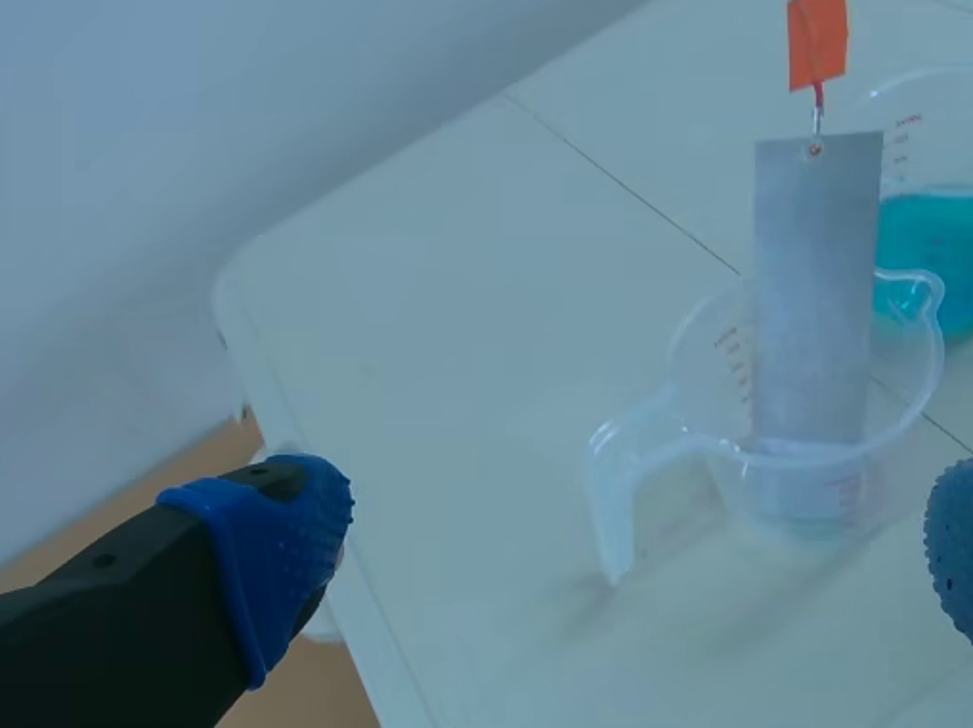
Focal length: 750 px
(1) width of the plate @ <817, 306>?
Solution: 4.4 centimeters
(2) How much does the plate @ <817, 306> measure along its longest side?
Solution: 12.2 centimeters
